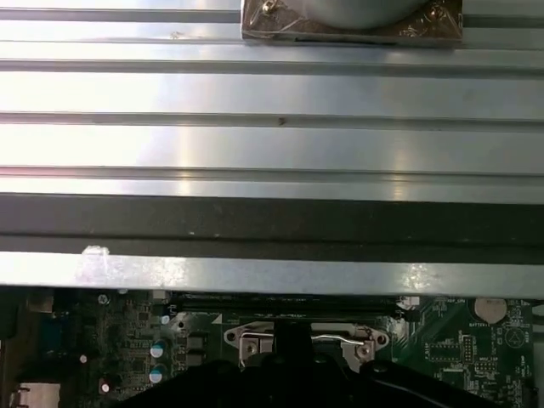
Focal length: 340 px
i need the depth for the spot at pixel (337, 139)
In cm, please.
Maybe 24.5 centimeters.

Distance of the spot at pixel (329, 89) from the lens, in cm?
Depth: 24.6 centimeters.

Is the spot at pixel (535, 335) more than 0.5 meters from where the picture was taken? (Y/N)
N

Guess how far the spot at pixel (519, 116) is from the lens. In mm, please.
It's 242 millimeters away.

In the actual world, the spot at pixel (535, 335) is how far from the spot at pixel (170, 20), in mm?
Around 336 millimeters.

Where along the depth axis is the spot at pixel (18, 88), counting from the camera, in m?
It's 0.246 meters away.

